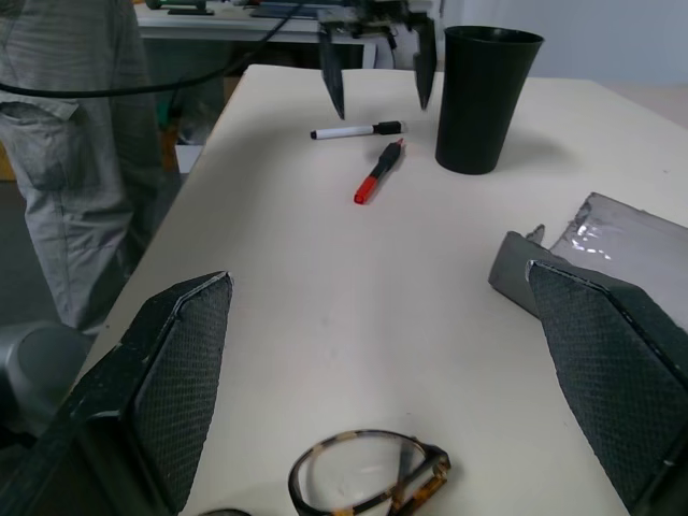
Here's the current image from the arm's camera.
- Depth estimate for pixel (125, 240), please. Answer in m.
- Around 0.905m.
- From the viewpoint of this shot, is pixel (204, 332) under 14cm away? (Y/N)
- Y.
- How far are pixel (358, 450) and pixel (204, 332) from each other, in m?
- Around 0.124m.
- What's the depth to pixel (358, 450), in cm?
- Around 17.9cm.
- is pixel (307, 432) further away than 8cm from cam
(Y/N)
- Y.
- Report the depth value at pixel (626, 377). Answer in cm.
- Around 6.8cm.
